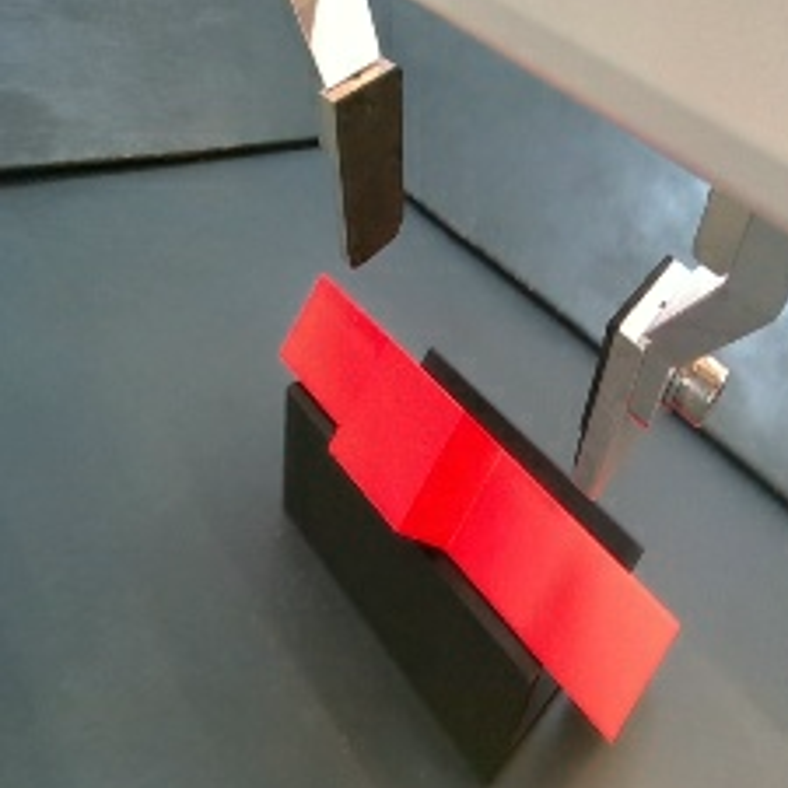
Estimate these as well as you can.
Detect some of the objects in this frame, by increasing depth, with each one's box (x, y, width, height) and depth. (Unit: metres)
1. red plastic part: [284, 277, 395, 462]; 0.146 m
2. black holder block: [284, 354, 357, 423]; 0.171 m

